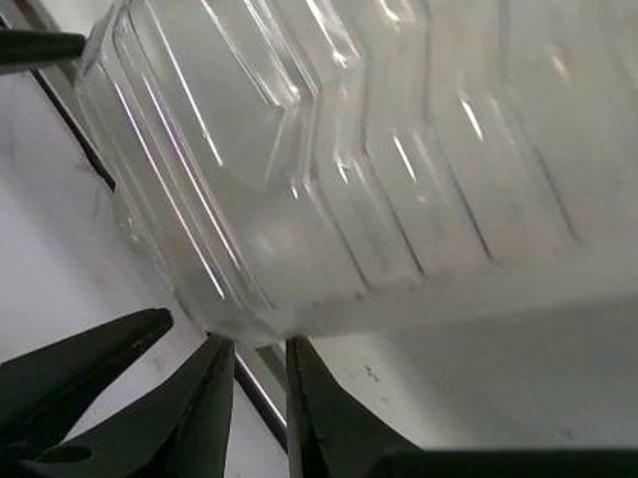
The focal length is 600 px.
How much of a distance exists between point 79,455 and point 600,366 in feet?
0.45

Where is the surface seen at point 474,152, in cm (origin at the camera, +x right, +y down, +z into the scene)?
(4.1, -2.3, 16.3)

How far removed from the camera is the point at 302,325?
0.22m

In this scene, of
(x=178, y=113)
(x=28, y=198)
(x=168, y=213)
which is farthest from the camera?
(x=28, y=198)

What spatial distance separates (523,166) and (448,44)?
37mm

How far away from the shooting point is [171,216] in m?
0.22

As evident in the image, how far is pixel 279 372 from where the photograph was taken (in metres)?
0.27

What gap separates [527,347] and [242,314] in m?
0.11

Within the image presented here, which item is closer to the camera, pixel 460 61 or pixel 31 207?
pixel 460 61

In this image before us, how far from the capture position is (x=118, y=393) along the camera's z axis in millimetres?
419

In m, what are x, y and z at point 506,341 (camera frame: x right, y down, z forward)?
(0.055, 0.030, 0.176)

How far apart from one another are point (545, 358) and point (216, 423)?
0.11m

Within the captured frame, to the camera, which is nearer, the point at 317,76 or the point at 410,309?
the point at 317,76

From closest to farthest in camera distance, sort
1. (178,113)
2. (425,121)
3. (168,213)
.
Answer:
(425,121), (178,113), (168,213)

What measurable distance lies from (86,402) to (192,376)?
7.4cm

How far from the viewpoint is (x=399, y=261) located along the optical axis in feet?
0.62

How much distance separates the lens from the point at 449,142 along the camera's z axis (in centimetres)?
16.6

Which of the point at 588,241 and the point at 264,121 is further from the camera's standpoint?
the point at 264,121

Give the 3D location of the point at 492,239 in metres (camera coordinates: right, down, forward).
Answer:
(0.049, 0.000, 0.170)

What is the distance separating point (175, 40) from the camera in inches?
7.12

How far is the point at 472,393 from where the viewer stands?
0.19m

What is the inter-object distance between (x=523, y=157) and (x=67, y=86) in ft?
0.76

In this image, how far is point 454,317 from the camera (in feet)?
0.61
